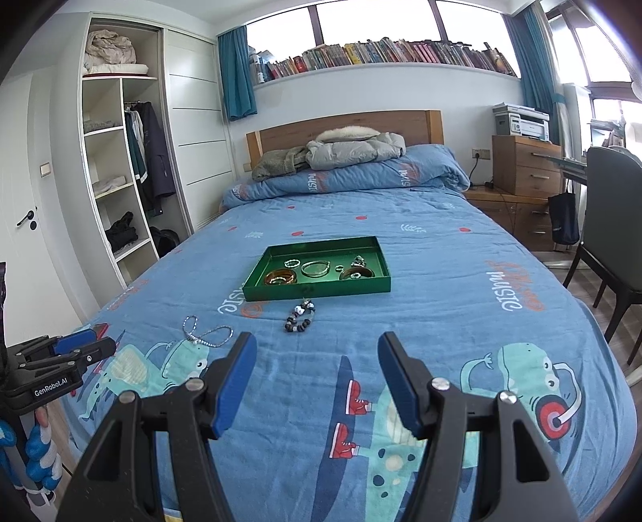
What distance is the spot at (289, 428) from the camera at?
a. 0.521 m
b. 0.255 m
b

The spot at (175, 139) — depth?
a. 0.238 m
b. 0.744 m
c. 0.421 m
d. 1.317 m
d

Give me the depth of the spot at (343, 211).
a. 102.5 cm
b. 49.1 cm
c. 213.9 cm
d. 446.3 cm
a

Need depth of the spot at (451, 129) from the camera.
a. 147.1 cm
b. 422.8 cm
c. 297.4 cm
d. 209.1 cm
a

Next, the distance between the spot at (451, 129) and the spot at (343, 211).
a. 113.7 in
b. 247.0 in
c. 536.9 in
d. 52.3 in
d

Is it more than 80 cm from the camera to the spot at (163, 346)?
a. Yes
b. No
b

